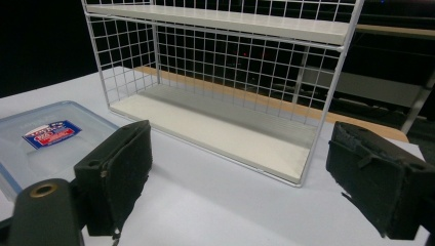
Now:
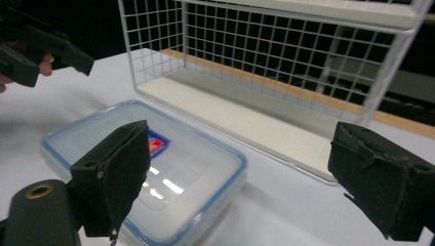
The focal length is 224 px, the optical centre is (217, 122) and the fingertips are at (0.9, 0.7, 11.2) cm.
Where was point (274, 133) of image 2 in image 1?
[243, 142]
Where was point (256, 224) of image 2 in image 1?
[225, 229]
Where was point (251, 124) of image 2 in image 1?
[222, 135]
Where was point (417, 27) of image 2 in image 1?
[346, 43]
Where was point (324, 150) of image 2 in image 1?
[292, 155]
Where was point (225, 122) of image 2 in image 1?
[196, 134]
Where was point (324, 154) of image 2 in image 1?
[291, 159]
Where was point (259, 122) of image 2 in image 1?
[229, 132]
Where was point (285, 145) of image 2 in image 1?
[254, 152]
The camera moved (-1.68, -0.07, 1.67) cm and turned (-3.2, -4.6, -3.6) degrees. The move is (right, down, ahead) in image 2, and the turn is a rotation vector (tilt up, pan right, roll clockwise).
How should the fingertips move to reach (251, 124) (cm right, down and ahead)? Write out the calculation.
In image 1: (222, 135)
Lens distortion: small, but the parallax is too slight for a reliable depth
Estimated depth ≈ 36.6 cm
Right of the camera = (x − centre x) × depth / focal length = (251 − 217) × 36.6 / 224 = 5.6 cm
Down from the camera = (y − centre y) × depth / focal length = (124 − 122) × 36.6 / 224 = 0.3 cm
Offset = (right, down, depth) − fingertips = (5.6, 0.3, 36.6) − (0.9, 0.7, 11.2) = (4.7, -0.4, 25.4) cm
If I closed now, would that point be between the fingertips? no
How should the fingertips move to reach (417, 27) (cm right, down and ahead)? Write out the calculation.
In image 1: (346, 43)
Lens distortion: small
Without the rotation = (346, 43) rotated by (3.2, 4.6, 3.6) degrees = (380, 34)
Disparity in x = 380 − 417 = -37 px
Pixels from centre = 380 − 217 = 163 px
Depth = (focal length × move right − pixels from centre × move ahead) / disparity = (224 × (-1.68) − 163 × 1.67) / (-37) = (-376.32 − 272.21) / (-37) = -648.53 / (-37) = 17.5 cm
Right of the camera ≈ 15.8 cm
Down from the camera ≈ -7.5 cm
Offset = (right, down, depth) − fingertips = (15.8, -7.5, 17.5) − (0.9, 0.7, 11.2) = (14.9, -8.2, 6.3) cm
If I closed now, would that point be between the fingertips? no
